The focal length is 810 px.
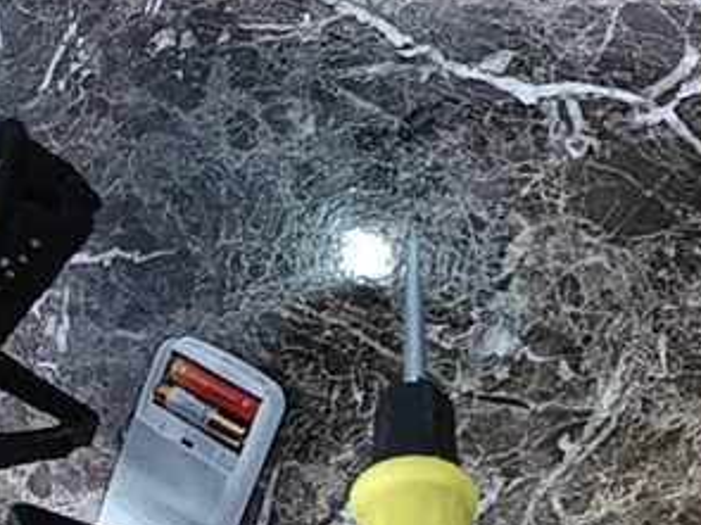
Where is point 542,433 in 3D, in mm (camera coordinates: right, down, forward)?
(59, 52, 241)

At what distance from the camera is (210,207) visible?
31.6 cm

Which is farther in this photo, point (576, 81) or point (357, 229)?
point (357, 229)

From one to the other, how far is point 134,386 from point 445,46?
17.8cm

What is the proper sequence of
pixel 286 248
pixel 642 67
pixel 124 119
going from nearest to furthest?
pixel 642 67 < pixel 286 248 < pixel 124 119

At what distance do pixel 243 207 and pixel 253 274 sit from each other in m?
0.03

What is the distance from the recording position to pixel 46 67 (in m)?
0.38

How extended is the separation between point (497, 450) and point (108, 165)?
8.25 inches

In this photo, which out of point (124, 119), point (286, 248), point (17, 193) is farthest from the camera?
point (124, 119)

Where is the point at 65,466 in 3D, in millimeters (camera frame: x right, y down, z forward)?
(-123, 86, 328)

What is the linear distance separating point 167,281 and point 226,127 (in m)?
0.07

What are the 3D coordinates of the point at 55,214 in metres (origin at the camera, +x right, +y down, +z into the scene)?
(-0.074, -0.012, 0.197)

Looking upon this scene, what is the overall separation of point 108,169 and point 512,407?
0.673 feet

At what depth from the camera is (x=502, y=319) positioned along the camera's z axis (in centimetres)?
25.4

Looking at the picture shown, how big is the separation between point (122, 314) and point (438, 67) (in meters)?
0.16

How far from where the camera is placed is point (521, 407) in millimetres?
246

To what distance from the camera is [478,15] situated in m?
0.28

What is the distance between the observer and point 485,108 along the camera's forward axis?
271 millimetres

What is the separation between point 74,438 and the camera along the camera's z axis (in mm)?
303

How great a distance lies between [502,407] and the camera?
9.79 inches

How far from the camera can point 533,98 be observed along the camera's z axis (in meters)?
0.26

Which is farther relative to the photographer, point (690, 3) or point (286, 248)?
point (286, 248)
